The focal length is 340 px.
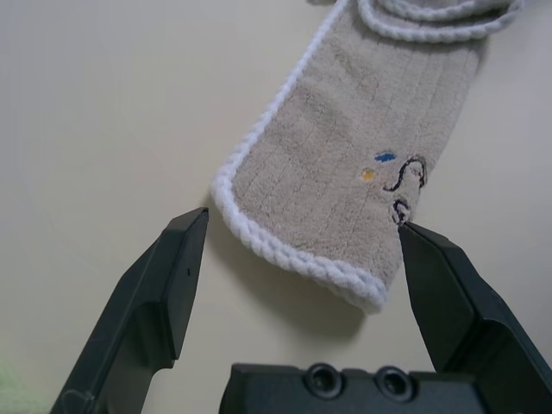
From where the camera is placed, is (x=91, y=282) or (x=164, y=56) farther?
(x=164, y=56)

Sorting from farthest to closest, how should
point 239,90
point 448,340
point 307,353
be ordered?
point 239,90 > point 307,353 > point 448,340

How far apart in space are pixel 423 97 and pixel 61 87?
0.26 meters

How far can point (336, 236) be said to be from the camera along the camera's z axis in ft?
0.55

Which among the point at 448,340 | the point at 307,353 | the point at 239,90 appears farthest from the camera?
the point at 239,90

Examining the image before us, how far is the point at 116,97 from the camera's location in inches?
9.75

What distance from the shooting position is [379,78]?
0.24 m

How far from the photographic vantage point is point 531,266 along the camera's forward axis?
0.18m

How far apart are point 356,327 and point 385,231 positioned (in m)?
0.05

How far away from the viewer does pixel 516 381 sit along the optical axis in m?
0.07

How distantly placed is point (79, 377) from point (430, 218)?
0.19m

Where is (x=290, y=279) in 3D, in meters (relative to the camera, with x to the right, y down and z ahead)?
(0.007, 0.037, 0.179)

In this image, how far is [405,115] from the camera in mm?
219

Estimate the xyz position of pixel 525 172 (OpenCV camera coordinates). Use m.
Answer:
(0.156, -0.023, 0.212)

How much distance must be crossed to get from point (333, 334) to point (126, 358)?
0.12 m

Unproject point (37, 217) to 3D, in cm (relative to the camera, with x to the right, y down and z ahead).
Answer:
(-14.0, 0.6, 19.8)

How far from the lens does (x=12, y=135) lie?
23.2 centimetres

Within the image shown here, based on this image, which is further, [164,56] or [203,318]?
[164,56]

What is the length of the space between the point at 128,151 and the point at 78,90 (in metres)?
0.08

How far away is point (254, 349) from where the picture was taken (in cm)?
16.3

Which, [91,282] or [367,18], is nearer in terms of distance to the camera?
[91,282]

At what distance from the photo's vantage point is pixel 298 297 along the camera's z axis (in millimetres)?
175

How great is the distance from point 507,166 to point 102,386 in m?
0.24
